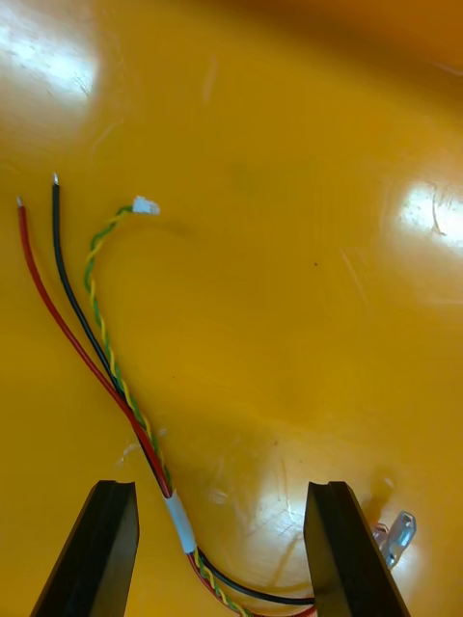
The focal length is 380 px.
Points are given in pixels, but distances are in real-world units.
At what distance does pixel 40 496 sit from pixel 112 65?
137 mm

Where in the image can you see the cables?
[106,366]

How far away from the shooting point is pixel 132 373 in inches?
4.67

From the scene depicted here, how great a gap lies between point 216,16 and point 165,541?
16.2cm

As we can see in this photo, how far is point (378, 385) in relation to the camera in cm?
11.7

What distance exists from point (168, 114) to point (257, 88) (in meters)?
0.024

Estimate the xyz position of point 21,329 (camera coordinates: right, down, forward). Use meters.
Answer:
(-0.062, 0.006, 0.116)

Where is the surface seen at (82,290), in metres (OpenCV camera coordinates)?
(-0.042, -0.005, 0.113)

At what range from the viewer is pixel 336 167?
10.3 centimetres

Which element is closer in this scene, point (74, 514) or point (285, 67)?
point (285, 67)

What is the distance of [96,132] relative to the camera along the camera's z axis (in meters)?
0.103

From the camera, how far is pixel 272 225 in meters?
0.107

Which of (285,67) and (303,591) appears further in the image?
(303,591)

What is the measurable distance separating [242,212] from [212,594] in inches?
5.32

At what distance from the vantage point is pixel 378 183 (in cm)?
10.4

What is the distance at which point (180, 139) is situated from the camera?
10.2cm

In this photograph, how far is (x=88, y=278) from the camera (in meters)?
0.112
